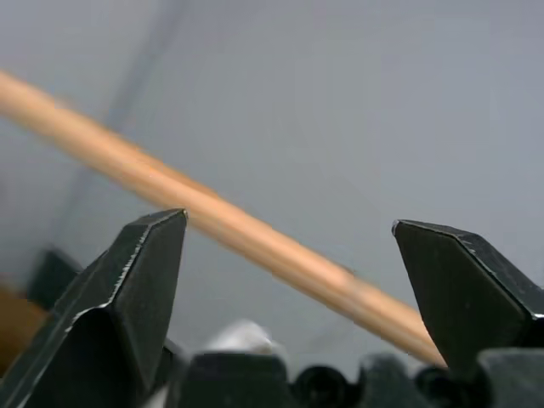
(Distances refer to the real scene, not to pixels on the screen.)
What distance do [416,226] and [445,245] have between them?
1.8 centimetres

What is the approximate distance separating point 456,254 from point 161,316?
0.228 feet

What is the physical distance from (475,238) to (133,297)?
76 mm

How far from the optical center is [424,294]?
0.09 meters

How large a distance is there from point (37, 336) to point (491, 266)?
8.4 cm

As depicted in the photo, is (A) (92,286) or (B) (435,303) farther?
(B) (435,303)

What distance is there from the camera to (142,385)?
0.222 ft

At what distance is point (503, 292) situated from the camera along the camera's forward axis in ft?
0.21

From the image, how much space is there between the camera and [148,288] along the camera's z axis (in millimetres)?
72

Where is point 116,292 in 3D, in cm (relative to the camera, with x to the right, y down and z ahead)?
(-2.7, 1.6, 6.0)

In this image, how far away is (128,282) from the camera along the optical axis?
6.3cm

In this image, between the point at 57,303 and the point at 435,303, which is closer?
the point at 57,303

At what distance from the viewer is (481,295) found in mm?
67

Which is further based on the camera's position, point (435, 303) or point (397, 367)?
point (435, 303)

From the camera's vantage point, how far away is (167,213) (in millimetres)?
96

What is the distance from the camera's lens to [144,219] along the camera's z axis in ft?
0.28

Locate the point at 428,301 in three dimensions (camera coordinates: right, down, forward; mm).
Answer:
(41, 25, 85)

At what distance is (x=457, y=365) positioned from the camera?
7.4 centimetres

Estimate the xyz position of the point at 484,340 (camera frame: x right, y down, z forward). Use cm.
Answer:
(4.3, 2.7, 6.6)
